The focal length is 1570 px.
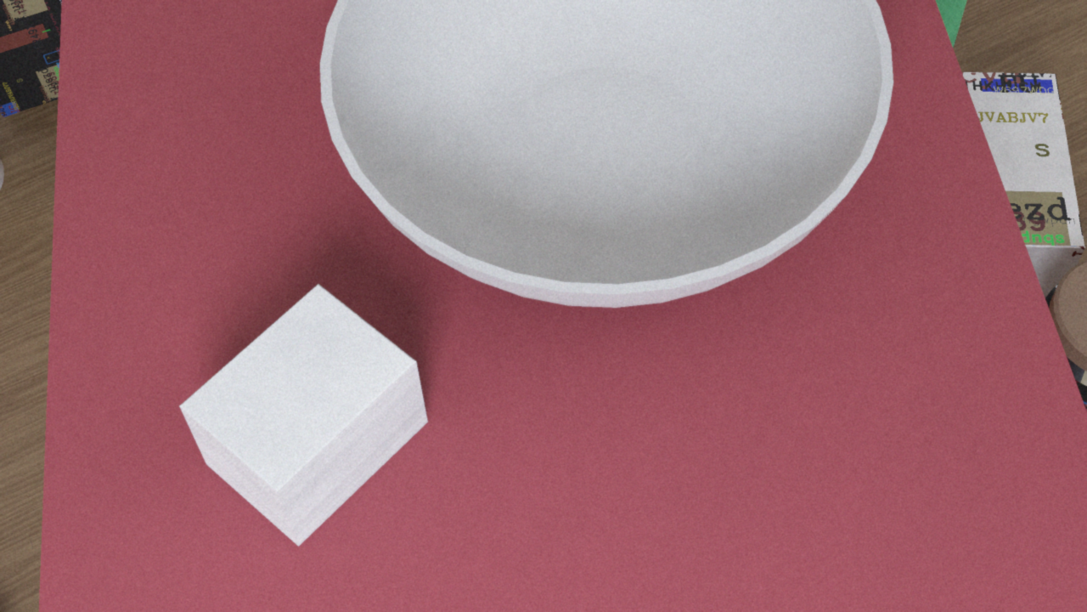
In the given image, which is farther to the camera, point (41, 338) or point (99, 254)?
point (41, 338)

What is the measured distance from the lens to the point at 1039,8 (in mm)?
1042

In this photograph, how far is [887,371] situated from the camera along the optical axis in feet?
1.422

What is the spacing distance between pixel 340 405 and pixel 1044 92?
0.637 m

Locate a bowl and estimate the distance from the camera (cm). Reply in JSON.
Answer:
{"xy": [605, 133], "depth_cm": 47.6}

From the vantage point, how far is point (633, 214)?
45.9cm

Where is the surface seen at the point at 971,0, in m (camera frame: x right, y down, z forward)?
(0.286, -0.204, 1.047)

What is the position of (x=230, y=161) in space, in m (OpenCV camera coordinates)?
(-0.096, -0.044, 0.479)

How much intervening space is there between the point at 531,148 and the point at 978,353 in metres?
0.144

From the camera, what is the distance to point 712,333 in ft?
1.449

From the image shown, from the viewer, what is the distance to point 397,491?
0.418 m

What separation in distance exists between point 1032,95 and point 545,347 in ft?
1.850

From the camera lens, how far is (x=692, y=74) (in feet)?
1.595

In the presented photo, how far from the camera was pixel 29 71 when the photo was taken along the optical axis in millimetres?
994

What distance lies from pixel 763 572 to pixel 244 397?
140 mm

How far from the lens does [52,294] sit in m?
0.455

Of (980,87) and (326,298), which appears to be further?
(980,87)

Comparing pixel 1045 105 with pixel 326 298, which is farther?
pixel 1045 105
